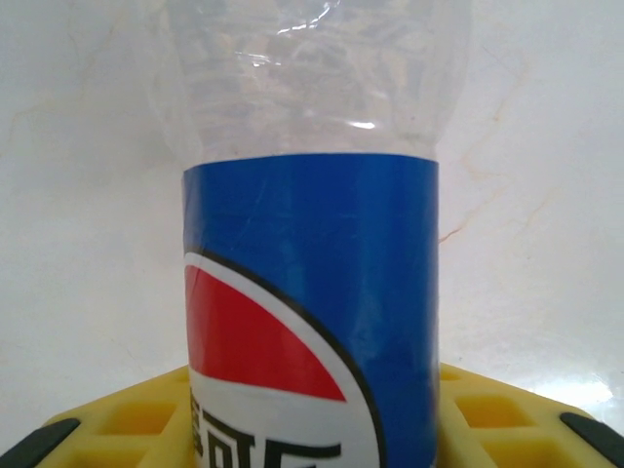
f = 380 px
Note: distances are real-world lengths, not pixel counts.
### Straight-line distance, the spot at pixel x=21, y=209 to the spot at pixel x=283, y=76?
They're about 13.0 cm apart.

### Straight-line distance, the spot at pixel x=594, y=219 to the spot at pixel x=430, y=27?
They're about 10.5 cm apart.

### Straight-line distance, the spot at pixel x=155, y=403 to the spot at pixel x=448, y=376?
They're about 5.8 cm apart.

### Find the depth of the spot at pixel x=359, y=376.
5.5 cm or so.

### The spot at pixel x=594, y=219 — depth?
Roughly 16.0 cm from the viewpoint.

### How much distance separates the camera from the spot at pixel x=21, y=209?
17.0 cm or so.

